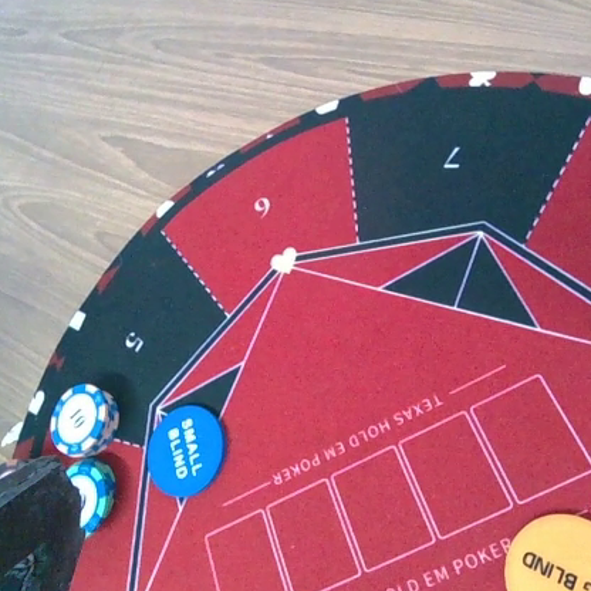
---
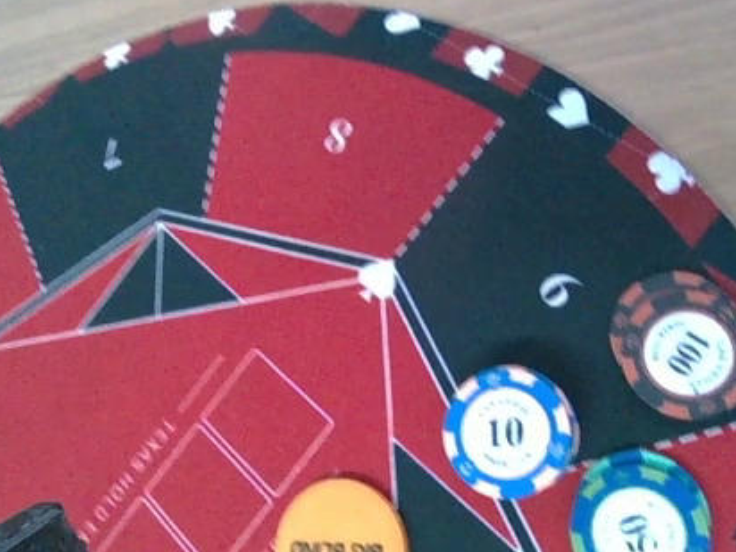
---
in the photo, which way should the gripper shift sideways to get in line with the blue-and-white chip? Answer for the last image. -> right
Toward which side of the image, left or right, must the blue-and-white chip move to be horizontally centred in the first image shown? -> right
